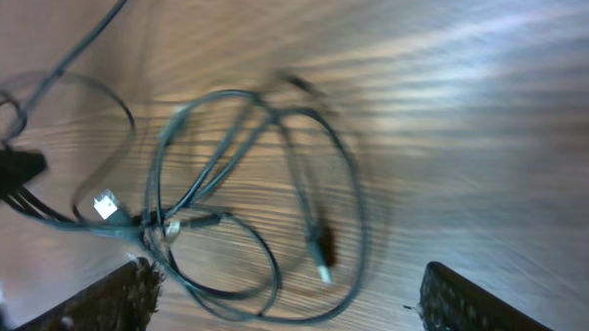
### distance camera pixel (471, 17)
~13 centimetres.

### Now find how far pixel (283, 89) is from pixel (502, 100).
~11 centimetres.

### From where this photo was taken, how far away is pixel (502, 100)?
~13 centimetres.

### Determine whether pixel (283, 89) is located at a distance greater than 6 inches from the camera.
Yes.

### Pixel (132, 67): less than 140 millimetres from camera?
No.

